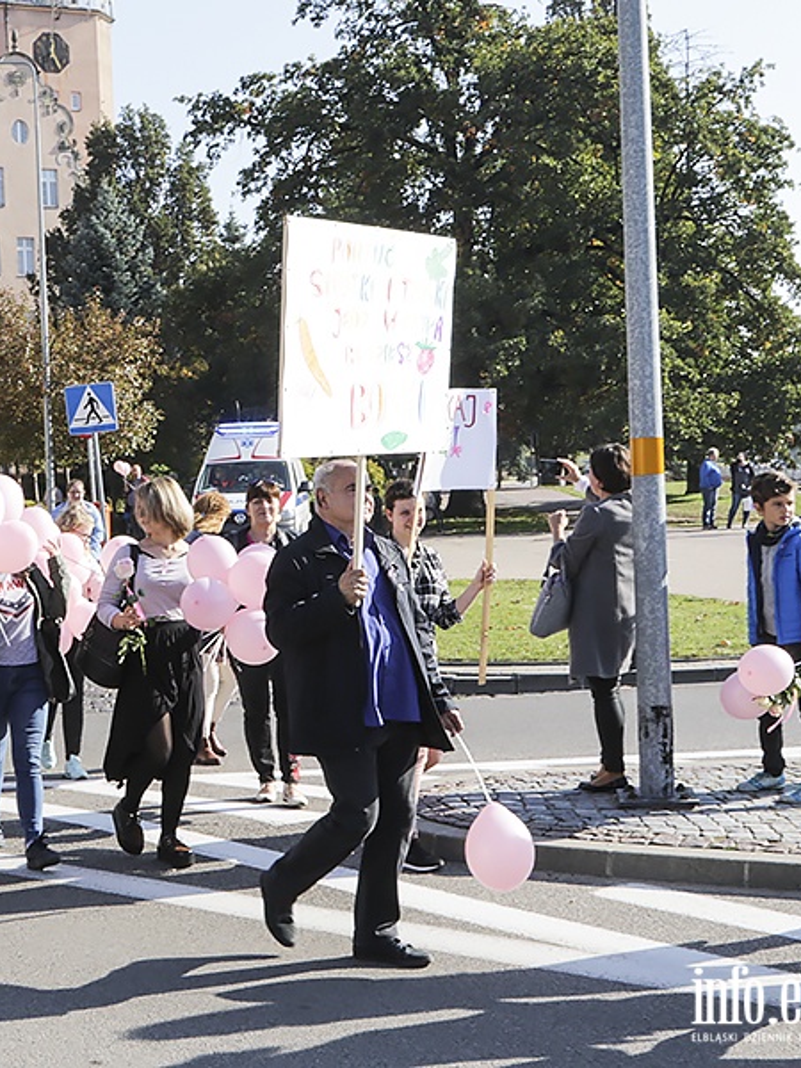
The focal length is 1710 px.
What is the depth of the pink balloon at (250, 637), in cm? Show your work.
Edge pixels: (240, 609), (258, 666)
True size ≈ 28.8 cm
Size in pixels = √((258 - 240)² + (666 - 609)²) = 60 px
Depth = focal length × true size / size in pixels = 1710 × 28.8 / 60 = 820.8 cm
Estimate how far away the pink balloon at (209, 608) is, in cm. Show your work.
Edge pixels: (180, 606), (237, 606)
True size ≈ 27.5 cm
Size in pixels = 237 - 180 = 57 px
Depth = focal length × true size / size in pixels = 1710 × 27.5 / 57 = 825.0 cm
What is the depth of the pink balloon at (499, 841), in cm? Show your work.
Edge pixels: (498, 802), (498, 892)
True size ≈ 32.7 cm
Size in pixels = 892 - 802 = 90 px
Depth = focal length × true size / size in pixels = 1710 × 32.7 / 90 = 621.3 cm
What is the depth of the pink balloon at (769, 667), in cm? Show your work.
Edge pixels: (736, 672), (795, 672)
True size ≈ 27.5 cm
Size in pixels = 795 - 736 = 59 px
Depth = focal length × true size / size in pixels = 1710 × 27.5 / 59 = 797.0 cm
